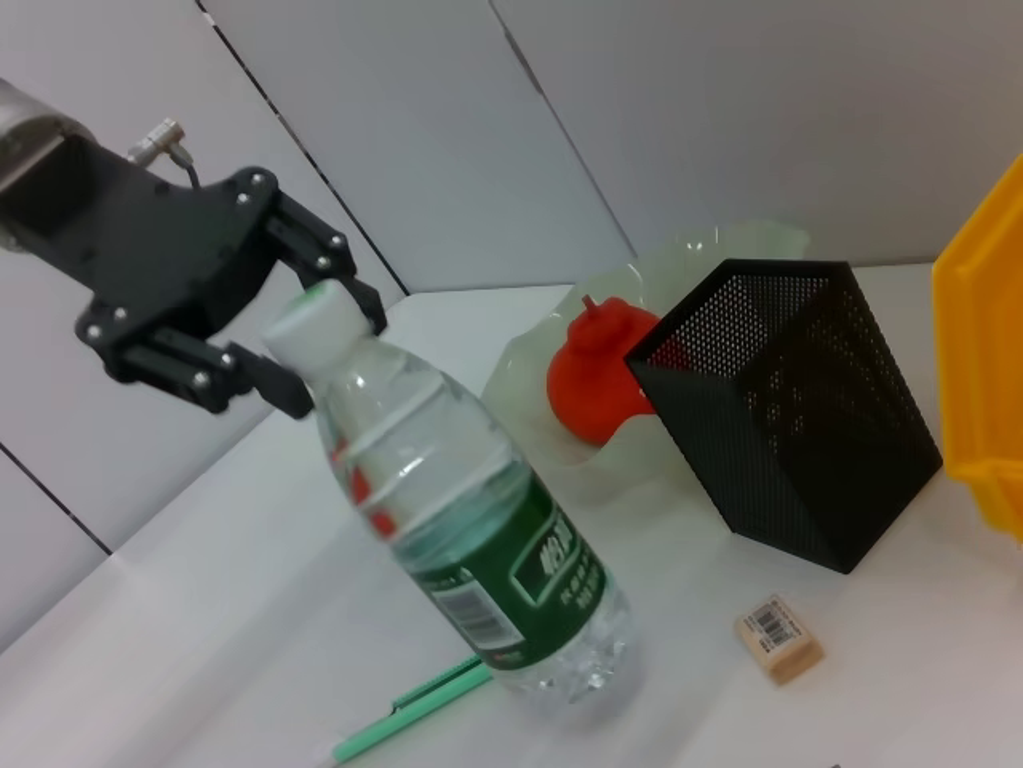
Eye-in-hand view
> I need the width of the eraser. (Unit: m) Leave out the unit.
0.024
> From this photo, how wide is the pen holder (m)? Leave out the unit.
0.098
> Give me the range from the camera to the eraser. (Unit: m) Leave out the unit.
0.383
